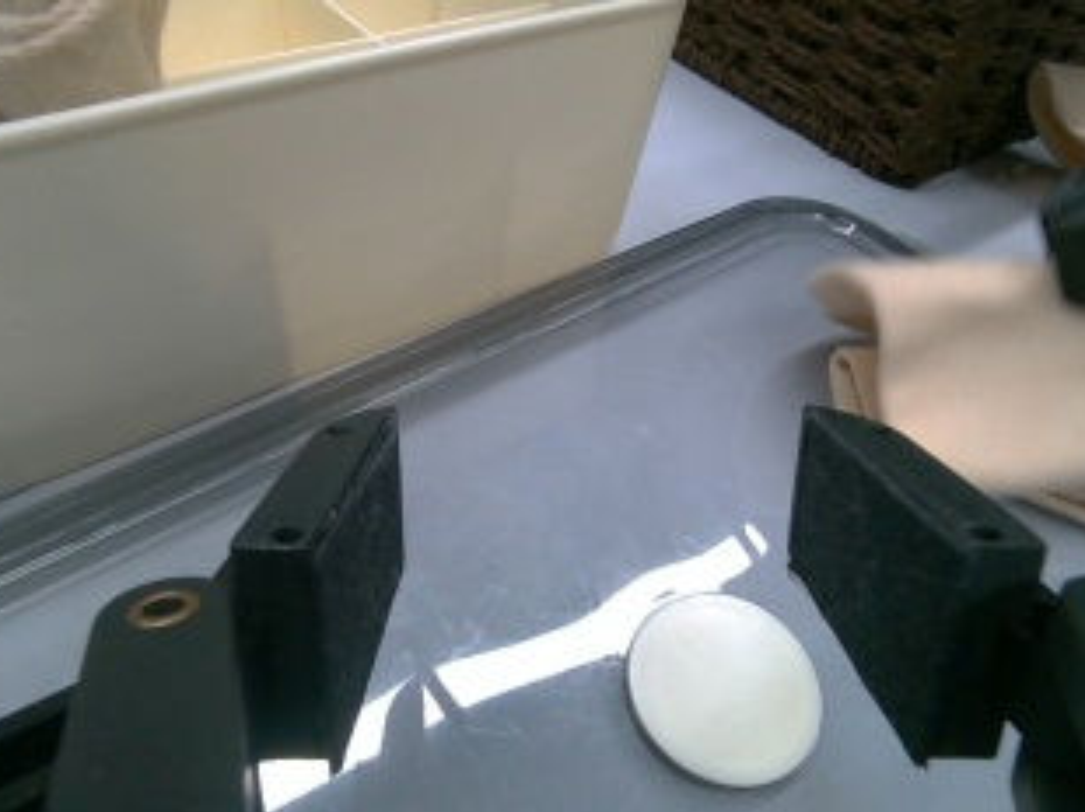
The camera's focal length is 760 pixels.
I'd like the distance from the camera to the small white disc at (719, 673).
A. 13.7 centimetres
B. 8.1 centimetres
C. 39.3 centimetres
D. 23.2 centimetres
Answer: A
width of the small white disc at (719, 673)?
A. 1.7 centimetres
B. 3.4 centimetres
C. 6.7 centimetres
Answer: B
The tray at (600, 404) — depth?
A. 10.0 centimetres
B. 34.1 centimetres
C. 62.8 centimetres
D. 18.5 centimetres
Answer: D
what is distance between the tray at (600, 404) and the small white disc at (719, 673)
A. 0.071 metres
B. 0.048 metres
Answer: A
